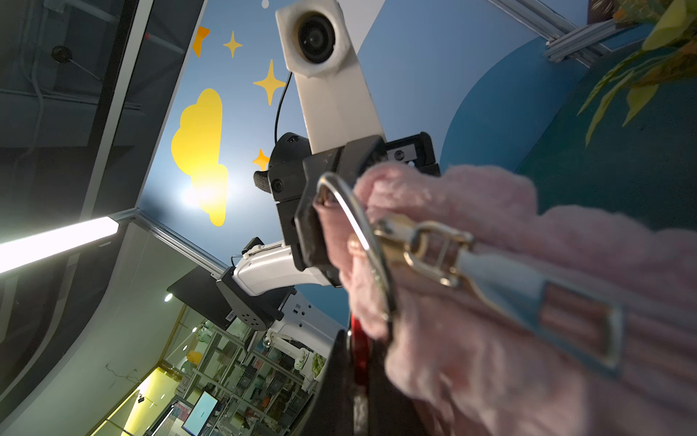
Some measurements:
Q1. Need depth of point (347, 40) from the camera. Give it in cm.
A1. 13.6 centimetres

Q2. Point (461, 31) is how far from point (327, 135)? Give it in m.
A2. 0.656 metres

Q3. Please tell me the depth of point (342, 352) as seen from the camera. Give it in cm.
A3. 8.0 centimetres

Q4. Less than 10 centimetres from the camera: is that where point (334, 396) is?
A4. yes

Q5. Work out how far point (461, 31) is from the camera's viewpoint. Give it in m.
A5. 0.612 metres

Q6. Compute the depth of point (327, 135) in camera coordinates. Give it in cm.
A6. 15.1 centimetres

